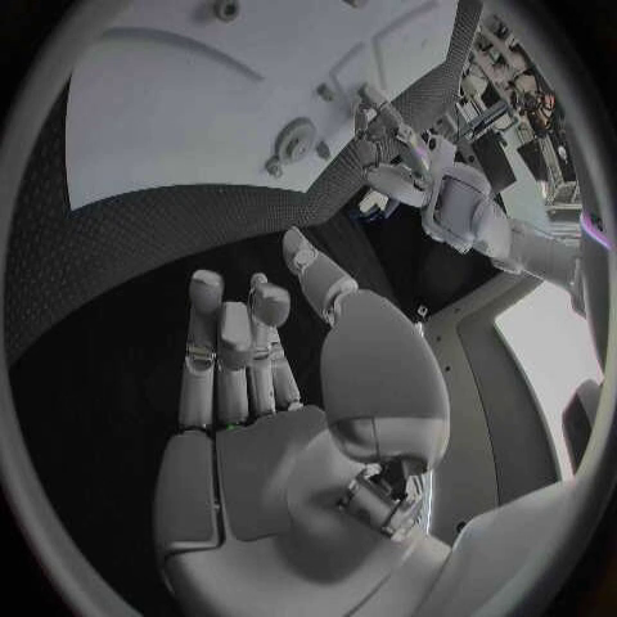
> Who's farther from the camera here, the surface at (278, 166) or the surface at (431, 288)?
the surface at (431, 288)
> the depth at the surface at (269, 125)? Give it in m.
about 0.149 m
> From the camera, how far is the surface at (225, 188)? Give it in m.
about 0.192 m
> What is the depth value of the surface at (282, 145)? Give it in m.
about 0.176 m
